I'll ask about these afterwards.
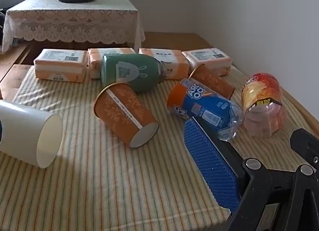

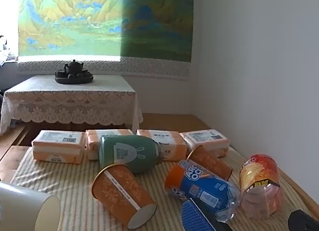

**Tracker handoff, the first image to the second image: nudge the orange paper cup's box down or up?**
down

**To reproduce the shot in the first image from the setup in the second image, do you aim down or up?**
down

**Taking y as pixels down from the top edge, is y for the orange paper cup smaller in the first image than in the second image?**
yes

